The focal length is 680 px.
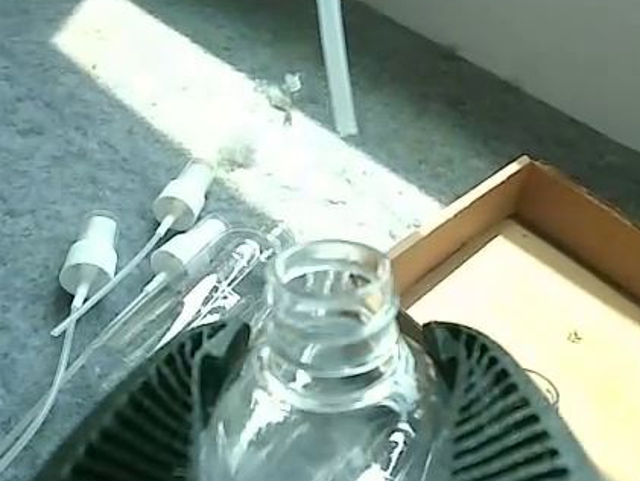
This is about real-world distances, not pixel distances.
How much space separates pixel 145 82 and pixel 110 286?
181 mm

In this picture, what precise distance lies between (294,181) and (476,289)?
0.408 ft

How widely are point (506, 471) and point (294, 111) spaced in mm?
390

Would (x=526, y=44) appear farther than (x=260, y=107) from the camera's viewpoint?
Yes

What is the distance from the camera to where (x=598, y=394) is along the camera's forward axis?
0.332 m

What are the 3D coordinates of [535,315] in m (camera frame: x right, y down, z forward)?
(0.115, 0.040, 0.361)

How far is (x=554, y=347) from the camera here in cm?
34.9

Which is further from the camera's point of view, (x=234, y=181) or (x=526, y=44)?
(x=526, y=44)

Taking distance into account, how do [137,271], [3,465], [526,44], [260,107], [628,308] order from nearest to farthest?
[3,465]
[137,271]
[628,308]
[260,107]
[526,44]

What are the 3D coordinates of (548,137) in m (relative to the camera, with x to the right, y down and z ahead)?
(0.166, -0.075, 0.488)

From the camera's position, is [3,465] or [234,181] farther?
[234,181]

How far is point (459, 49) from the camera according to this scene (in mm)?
551

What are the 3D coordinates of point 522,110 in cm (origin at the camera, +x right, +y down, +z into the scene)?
(15.4, -9.9, 51.0)

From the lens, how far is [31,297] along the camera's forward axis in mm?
323

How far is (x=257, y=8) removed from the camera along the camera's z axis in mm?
551

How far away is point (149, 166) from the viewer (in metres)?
0.397

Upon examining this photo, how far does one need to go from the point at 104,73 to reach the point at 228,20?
12.2 cm

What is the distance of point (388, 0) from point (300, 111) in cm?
17.9

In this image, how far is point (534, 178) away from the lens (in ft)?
1.304

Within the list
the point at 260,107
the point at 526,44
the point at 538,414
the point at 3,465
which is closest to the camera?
the point at 538,414

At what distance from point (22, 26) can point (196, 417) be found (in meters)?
0.453

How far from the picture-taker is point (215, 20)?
0.527 metres

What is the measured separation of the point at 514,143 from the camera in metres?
0.476
